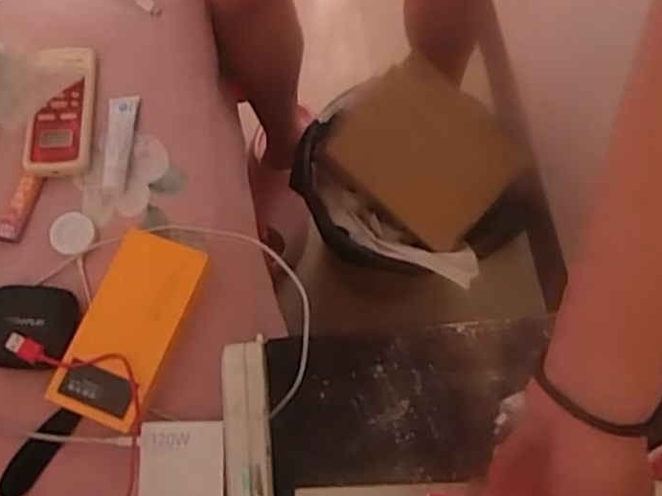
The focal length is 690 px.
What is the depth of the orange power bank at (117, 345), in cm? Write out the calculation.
Edges: (169, 239), (86, 419)
True size: about 15.3 cm
Apparent size = sqrt((169 - 86)^2 + (419 - 239)^2) = 198 px
Depth = focal length * true size / apparent size = 690 * 15.3 / 198 = 53.3 cm
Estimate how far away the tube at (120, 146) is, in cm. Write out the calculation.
Edges: (126, 96), (111, 196)
True size: about 8.9 cm
Apparent size = sqrt((126 - 111)^2 + (196 - 96)^2) = 101 px
Depth = focal length * true size / apparent size = 690 * 8.9 / 101 = 60.8 cm
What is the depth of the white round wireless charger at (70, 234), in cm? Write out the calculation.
Edges: (48, 234), (97, 234)
True size: about 4.0 cm
Apparent size = 97 - 48 = 49 px
Depth = focal length * true size / apparent size = 690 * 4.0 / 49 = 56.3 cm
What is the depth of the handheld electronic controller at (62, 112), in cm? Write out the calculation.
Edges: (66, 48), (55, 177)
True size: about 11.5 cm
Apparent size = sqrt((66 - 55)^2 + (177 - 48)^2) = 129 px
Depth = focal length * true size / apparent size = 690 * 11.5 / 129 = 61.5 cm
